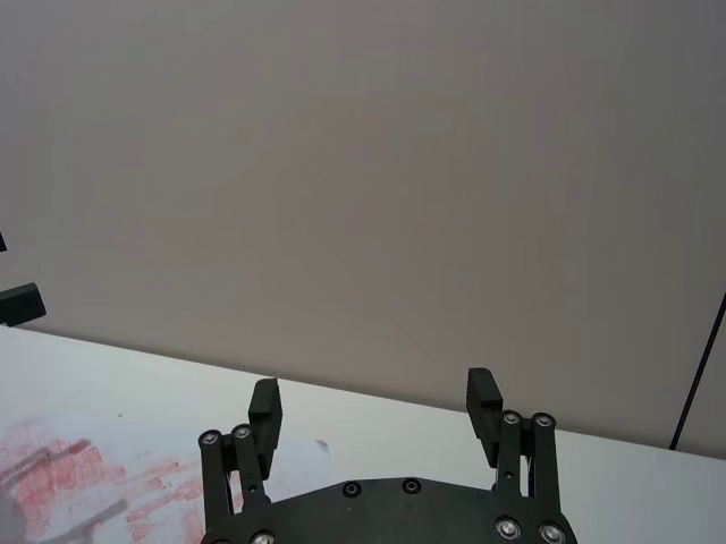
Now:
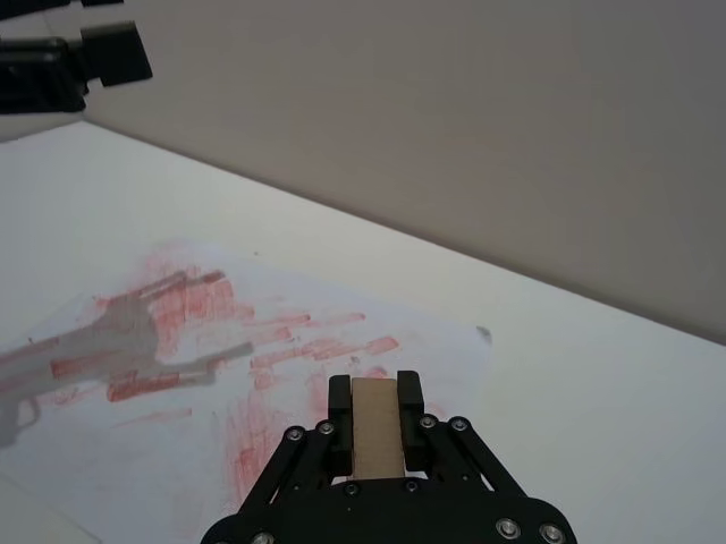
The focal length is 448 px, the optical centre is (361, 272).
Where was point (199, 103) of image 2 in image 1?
[48, 282]
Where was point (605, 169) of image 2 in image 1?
[381, 310]
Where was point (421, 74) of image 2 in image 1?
[247, 256]
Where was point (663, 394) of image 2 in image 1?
[447, 461]
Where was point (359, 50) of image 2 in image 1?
[196, 241]
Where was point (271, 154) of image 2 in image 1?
[125, 320]
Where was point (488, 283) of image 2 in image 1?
[322, 403]
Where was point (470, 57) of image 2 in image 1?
[279, 245]
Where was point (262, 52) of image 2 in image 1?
[113, 242]
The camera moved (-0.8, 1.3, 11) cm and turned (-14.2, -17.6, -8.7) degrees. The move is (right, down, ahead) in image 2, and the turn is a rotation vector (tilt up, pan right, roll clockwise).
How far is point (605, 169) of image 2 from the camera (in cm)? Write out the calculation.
Match in image 1: (381, 310)
Lens distortion: small
Without the rotation = (381, 310) rotated by (14.2, 17.6, 8.7) degrees = (529, 211)
Shift in x = 529 - 605 = -76 px
Pixels from centre = 529 - 361 = 168 px
Depth = (focal length * move right - pixels from centre * move ahead) / shift = (448 * (-0.8) - 168 * 11) / (-76) = (-358.4 - 1848) / (-76) = -2206.4 / (-76) = 29.0 cm
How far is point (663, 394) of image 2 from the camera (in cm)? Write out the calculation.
Match in image 1: (447, 461)
Lens distortion: small
Without the rotation = (447, 461) rotated by (14.2, 17.6, 8.7) degrees = (567, 374)
Shift in x = 567 - 663 = -96 px
Pixels from centre = 567 - 361 = 206 px
Depth = (focal length * move right - pixels from centre * move ahead) / shift = (448 * (-0.8) - 206 * 11) / (-96) = (-358.4 - 2266) / (-96) = -2624.4 / (-96) = 27.3 cm
